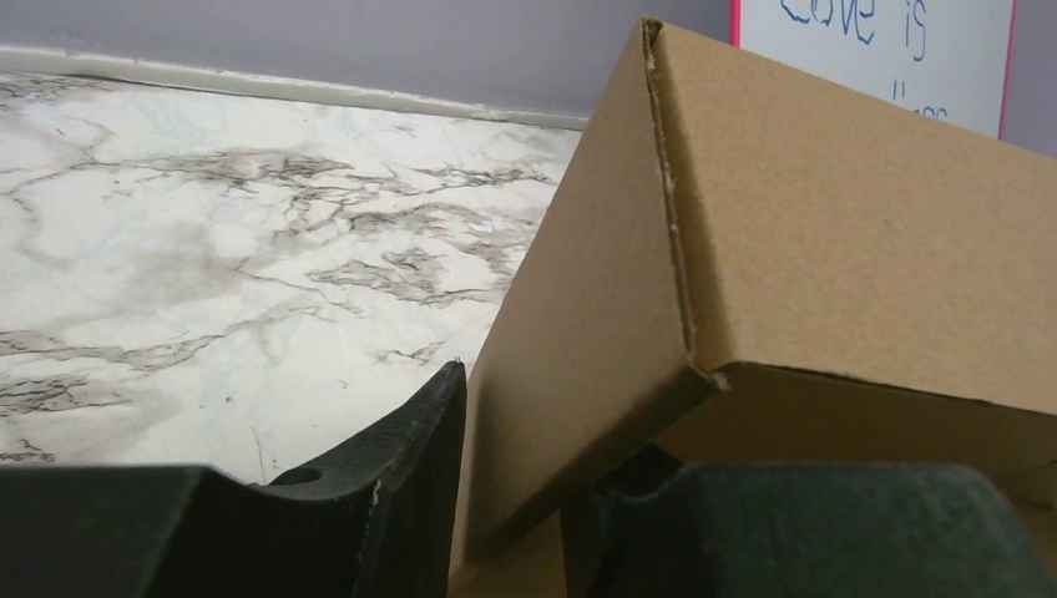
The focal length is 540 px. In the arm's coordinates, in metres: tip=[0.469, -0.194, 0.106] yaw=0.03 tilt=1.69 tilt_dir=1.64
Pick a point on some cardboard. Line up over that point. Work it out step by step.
Cardboard: pixel (787, 283)
Where the gripper would land: (507, 373)
Offset right in the image ≈ 0.013 m
Offset up in the image ≈ -0.045 m (as if seen from straight overhead; perspective puts the point's pixel above the landing spot)
Image right, in the arm's axes = (cos(yaw), sin(yaw)) = (cos(0.03), sin(0.03)) = (1.000, 0.030)
Image up, in the arm's axes = (-sin(yaw), cos(yaw)) = (-0.030, 1.000)
Move = offset right * image right + offset up * image up = 0.013 * (1.000, 0.030) + (-0.045) * (-0.030, 1.000) = (0.014, -0.045) m
New position = tip + move = (0.469, -0.194) + (0.014, -0.045) = (0.483, -0.239) m
Length of the move = sqrt(0.014^2 + (-0.045)^2) = 0.047 m
Lined up before the move (within 0.02 m)? 0.047 >= 0.02, so no
